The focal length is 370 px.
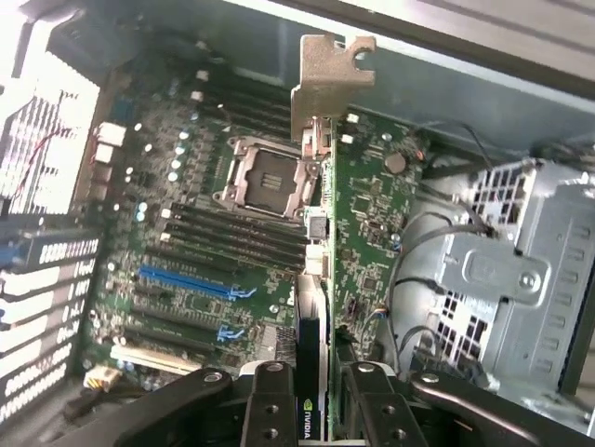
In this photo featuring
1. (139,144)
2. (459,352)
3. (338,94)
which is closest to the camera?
(338,94)

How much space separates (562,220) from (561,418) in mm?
148

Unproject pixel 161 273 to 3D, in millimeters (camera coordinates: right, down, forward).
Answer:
(-130, 44, 351)

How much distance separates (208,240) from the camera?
358 mm

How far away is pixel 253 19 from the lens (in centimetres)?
24.4

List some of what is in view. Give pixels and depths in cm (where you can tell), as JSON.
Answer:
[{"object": "gpu", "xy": [316, 270]}, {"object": "motherboard", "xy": [215, 234], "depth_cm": 35.7}, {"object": "metal drive cage", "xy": [521, 270], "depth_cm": 29.3}, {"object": "CPU socket", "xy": [265, 178], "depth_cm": 35.9}]

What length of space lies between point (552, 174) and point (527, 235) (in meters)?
0.053

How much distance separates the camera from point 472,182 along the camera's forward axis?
0.388m

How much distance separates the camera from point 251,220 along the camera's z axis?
0.359 m

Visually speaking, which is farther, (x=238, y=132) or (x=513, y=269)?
(x=238, y=132)

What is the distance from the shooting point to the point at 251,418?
0.078 metres

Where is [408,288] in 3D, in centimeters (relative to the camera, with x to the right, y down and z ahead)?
(11.6, 6.3, 38.1)

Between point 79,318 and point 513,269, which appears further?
point 79,318

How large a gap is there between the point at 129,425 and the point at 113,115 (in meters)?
0.331

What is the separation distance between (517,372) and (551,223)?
124 mm

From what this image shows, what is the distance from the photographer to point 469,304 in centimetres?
33.7

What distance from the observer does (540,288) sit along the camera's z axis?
11.58 inches

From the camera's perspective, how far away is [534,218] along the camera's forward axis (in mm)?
293
